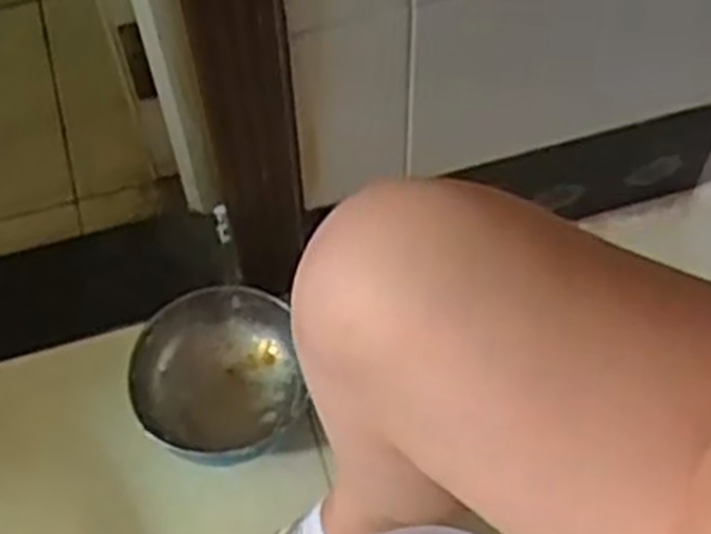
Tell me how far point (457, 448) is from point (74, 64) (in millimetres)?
762

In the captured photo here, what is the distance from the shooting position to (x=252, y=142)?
2.336 feet

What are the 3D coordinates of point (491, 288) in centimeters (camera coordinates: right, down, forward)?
(4.8, 0.8, 34.7)

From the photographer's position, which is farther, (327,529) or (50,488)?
(50,488)

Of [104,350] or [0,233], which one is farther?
[0,233]

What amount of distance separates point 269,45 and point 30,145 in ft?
1.543

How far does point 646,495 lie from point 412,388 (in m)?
0.093

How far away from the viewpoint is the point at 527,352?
35.1 centimetres

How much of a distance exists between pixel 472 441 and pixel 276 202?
16.64 inches

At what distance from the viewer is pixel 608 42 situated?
762 millimetres

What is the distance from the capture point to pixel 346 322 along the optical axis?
0.363 metres

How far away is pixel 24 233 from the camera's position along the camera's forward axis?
95.7 cm

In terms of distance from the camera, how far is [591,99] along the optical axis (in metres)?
0.827

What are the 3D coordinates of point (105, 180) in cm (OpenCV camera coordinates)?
(-24.6, -8.6, 97.7)

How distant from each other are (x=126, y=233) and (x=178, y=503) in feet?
0.866

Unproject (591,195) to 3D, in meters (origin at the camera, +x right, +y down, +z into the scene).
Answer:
(0.215, -0.065, 0.904)

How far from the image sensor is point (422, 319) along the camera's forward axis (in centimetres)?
35.4

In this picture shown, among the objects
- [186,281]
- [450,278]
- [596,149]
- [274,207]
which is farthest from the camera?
[186,281]

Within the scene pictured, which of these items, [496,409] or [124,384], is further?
[124,384]

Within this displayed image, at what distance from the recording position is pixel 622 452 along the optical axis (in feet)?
1.168

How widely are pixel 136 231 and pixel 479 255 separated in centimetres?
63.4

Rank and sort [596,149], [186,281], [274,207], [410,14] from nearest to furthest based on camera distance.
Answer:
[410,14], [274,207], [596,149], [186,281]

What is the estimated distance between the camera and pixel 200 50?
0.650 metres
